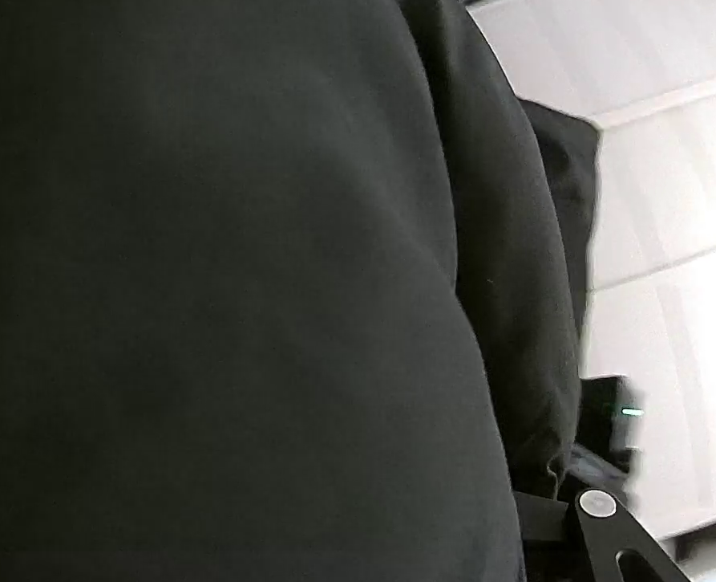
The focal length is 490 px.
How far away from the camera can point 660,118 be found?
1340 mm

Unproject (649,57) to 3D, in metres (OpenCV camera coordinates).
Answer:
(1.067, -0.778, 1.378)

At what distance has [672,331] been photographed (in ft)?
4.138

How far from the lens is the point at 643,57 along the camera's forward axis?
4.545 ft

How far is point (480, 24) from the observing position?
1696 millimetres

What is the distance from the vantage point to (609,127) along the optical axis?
1408 millimetres

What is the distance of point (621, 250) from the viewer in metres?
1.351

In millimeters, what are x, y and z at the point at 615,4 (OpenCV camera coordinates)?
(1030, -1040, 1457)

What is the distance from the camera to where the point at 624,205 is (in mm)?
1361

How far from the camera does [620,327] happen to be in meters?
1.331

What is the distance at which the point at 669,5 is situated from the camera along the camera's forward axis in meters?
1.360
